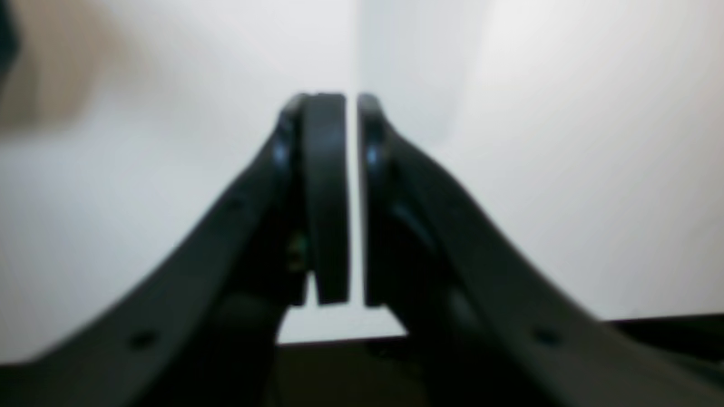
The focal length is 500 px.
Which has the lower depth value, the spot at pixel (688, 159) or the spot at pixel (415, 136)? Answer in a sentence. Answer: In this photo, of the spot at pixel (688, 159) and the spot at pixel (415, 136), the one closer to the camera is the spot at pixel (415, 136).
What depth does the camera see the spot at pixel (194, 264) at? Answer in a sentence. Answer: Along the camera's viewing axis, the spot at pixel (194, 264) is 3 in out.
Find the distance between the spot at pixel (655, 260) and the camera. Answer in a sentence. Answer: The range from the camera to the spot at pixel (655, 260) is 13 in.
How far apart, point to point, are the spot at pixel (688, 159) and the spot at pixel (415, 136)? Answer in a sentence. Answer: From the spot at pixel (688, 159) to the spot at pixel (415, 136) it is 9 in.
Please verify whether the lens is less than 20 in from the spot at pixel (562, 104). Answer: yes
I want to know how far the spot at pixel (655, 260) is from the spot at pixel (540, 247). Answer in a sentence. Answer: The actual distance between the spot at pixel (655, 260) and the spot at pixel (540, 247) is close to 4 in.
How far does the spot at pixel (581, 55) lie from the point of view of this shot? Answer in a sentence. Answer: Relative to the camera, the spot at pixel (581, 55) sits at a depth of 12 in.
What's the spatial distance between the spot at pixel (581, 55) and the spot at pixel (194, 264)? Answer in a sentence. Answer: Between the spot at pixel (581, 55) and the spot at pixel (194, 264), the distance is 12 in.
